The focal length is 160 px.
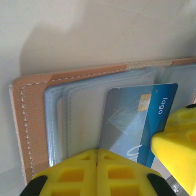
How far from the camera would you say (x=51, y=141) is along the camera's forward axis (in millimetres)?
73

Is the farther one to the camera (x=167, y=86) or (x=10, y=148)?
(x=167, y=86)

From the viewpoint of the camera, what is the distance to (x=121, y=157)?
0.079m

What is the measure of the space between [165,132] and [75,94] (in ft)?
0.241

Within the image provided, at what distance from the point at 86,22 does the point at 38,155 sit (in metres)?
0.063

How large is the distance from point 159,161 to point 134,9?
17.5cm

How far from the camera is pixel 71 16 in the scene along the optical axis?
0.061 meters

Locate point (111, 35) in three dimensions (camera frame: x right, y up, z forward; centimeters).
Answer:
(0.6, 3.0, 7.6)

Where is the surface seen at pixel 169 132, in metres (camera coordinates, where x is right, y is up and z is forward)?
(0.047, -0.023, 0.107)

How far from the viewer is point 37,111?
6.5 centimetres

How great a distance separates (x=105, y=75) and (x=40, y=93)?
0.032m

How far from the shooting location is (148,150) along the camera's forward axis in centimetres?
11.7

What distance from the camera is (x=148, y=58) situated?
99 mm

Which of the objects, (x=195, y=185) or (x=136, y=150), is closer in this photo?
(x=195, y=185)

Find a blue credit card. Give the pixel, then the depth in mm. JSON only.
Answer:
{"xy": [135, 118], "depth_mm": 95}

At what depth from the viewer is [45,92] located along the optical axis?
0.207 feet

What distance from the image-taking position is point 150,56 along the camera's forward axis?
99 millimetres

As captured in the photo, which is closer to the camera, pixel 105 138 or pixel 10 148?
pixel 10 148
